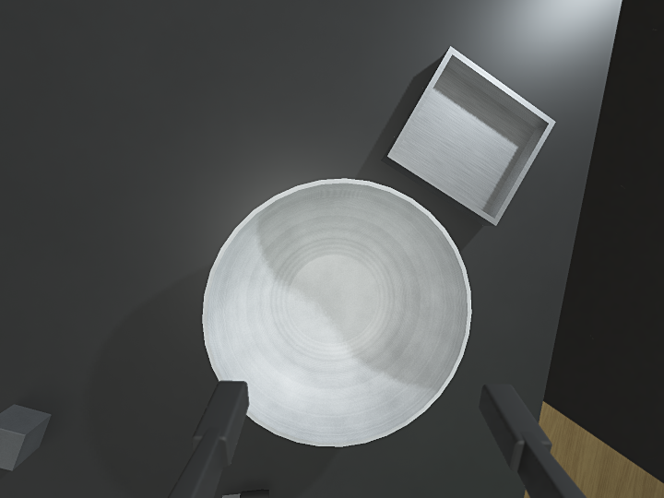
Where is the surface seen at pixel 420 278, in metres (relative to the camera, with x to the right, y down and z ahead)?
(0.074, 0.025, 0.285)

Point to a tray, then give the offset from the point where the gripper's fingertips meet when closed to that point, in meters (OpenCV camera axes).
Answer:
[468,138], offset (0.110, -0.145, 0.187)

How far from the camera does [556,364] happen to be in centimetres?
67.1

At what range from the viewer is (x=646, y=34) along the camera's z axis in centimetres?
59.5

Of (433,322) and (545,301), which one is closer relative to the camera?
(433,322)

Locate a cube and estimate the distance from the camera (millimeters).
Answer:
(20, 434), 246 millimeters

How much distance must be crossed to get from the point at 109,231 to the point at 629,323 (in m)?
0.72

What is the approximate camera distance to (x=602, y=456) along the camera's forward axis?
1.33 metres

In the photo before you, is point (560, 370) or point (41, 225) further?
point (560, 370)

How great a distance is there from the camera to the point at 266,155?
282mm

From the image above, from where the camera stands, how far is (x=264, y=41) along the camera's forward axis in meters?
0.28

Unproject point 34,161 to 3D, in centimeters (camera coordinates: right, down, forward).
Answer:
(-22.7, -6.6, 26.0)

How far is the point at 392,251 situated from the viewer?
0.29 meters

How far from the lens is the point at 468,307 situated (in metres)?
0.25

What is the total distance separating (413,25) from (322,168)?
14.4 cm

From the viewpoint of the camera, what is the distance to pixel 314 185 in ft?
0.76

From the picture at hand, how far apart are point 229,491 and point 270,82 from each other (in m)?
0.35

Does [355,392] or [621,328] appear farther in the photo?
[621,328]

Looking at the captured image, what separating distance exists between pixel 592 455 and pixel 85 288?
1779 millimetres

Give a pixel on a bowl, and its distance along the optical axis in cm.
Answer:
(337, 312), 29.5 cm
